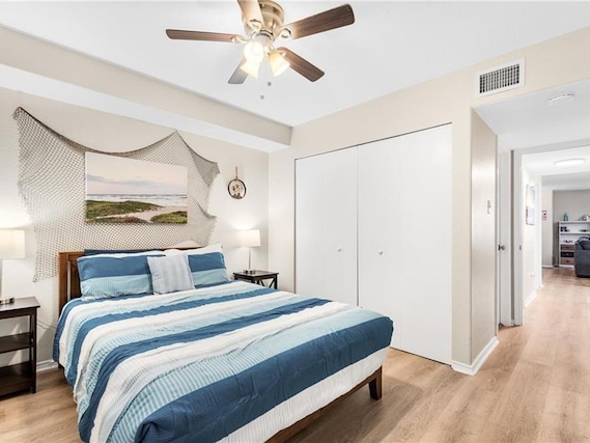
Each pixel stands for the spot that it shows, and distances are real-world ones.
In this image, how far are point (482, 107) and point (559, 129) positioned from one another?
1199 millimetres

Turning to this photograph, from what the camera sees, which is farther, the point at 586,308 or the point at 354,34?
the point at 586,308

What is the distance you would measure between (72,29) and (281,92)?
1.78 metres

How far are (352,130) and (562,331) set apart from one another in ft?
11.0

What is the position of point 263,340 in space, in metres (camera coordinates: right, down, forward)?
(-0.17, 0.64, 1.72)

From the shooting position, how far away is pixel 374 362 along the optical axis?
2196 mm

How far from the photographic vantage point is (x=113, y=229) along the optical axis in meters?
3.15

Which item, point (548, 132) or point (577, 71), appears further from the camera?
point (548, 132)

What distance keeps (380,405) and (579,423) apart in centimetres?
122

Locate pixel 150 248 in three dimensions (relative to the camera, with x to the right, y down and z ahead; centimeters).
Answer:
(-156, 29, 339)

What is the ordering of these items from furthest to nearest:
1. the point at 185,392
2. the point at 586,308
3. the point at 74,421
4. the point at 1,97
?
1. the point at 586,308
2. the point at 1,97
3. the point at 74,421
4. the point at 185,392

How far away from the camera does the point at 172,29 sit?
6.69 feet

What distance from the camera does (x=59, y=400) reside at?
7.32 feet

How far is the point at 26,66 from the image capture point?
7.47ft

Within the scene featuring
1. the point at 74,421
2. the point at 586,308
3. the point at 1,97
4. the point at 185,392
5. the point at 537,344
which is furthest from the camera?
the point at 586,308

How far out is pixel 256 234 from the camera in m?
4.19

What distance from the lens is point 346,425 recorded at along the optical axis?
2.01m

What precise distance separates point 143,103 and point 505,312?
4768 millimetres

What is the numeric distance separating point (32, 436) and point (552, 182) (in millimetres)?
9250

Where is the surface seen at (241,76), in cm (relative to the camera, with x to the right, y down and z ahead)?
(-40, -106, 233)

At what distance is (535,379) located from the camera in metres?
2.65

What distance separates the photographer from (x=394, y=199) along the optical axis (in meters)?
3.28
